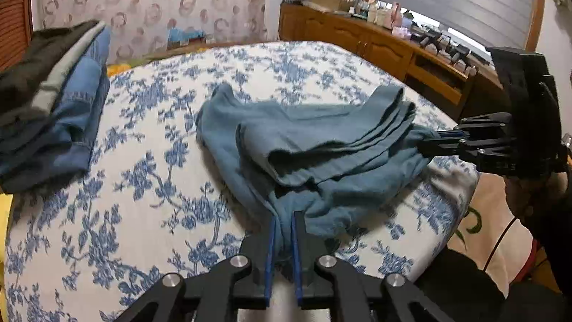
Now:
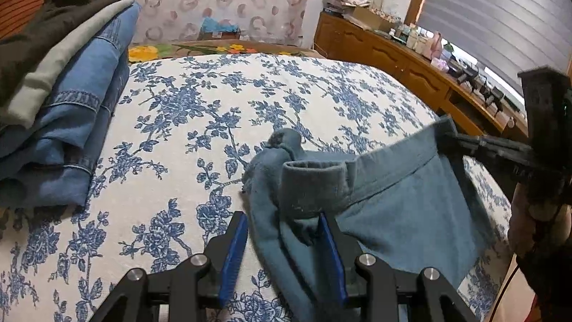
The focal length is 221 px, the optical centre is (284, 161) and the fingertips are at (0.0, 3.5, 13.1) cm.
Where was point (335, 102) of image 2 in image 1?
[275, 73]
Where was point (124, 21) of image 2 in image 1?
[100, 42]
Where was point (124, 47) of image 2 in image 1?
[104, 62]
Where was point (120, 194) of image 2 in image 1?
[112, 157]
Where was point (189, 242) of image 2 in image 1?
[159, 173]
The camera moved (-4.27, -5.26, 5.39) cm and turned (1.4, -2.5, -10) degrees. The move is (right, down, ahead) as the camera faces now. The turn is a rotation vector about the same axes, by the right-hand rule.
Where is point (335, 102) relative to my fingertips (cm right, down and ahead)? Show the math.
In image 1: (275, 73)
Lens distortion: small
With the camera's turn undone = (275, 73) rotated by (-1.4, 2.5, 10) degrees = (299, 80)
Parallax in x = 299 − 335 = -36 px
Pixels from centre = 299 − 284 = 15 px
Depth = (focal length × move right − pixels from centre × move ahead) / parallax = (221 × (-4.27) − 15 × 5.39) / (-36) = (-943.67 − 80.85) / (-36) = -1024.52 / (-36) = 28.5 cm
Right of the camera ≈ 6.9 cm
Down from the camera ≈ -8.0 cm
From the fingertips = (right, down, depth) − fingertips = (6.9, -8.0, 28.5) − (0.0, 3.5, 13.1) = (6.9, -11.5, 15.4) cm
Would closing now pinch that exact spot? no
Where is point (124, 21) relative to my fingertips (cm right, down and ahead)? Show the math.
In image 1: (100, 42)
Lens distortion: too large to triangulate
Depth by eye ≈ 16.1 cm
Right of the camera ≈ -18.0 cm
Down from the camera ≈ -15.8 cm
From the fingertips = (right, down, depth) − fingertips = (-18.0, -15.8, 16.1) − (0.0, 3.5, 13.1) = (-18.0, -19.3, 3.0) cm
Would closing now pinch that exact spot? no
